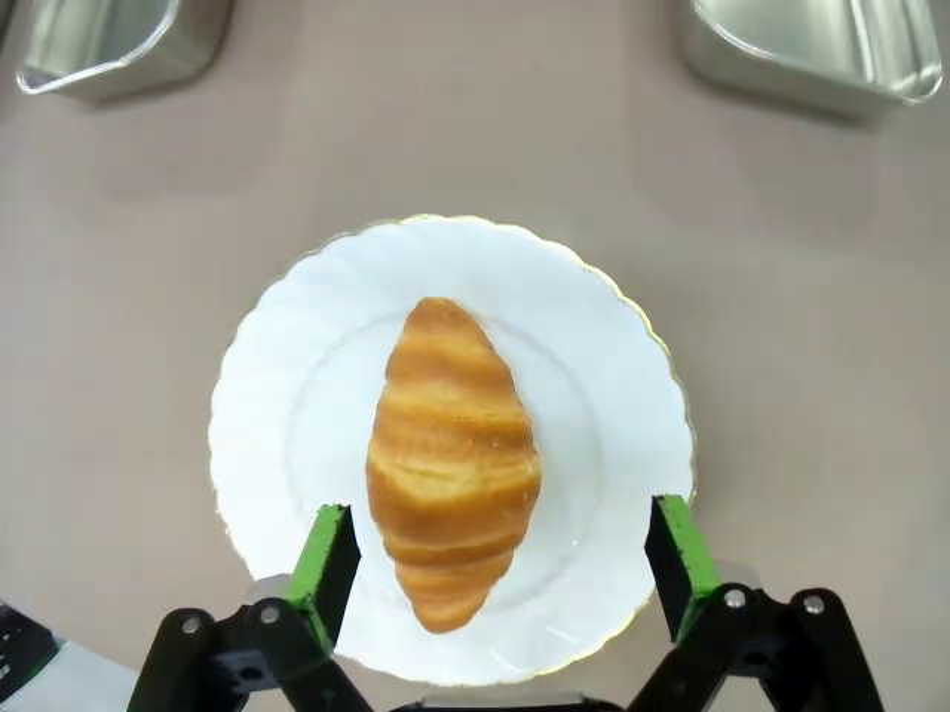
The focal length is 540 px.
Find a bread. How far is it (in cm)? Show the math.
Pixel: (453, 466)
Edges: (368, 481), (531, 442)
Size in pixels = √((531 - 368)² + (481 - 442)²) = 168 px
True size ≈ 6.5 cm
Distance = focal length × true size / size in pixels = 540 × 6.5 / 168 = 20.9 cm
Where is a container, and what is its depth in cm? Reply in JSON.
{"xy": [94, 51], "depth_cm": 23.1}
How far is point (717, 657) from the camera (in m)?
0.075
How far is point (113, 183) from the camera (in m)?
0.243
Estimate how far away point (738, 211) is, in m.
0.212
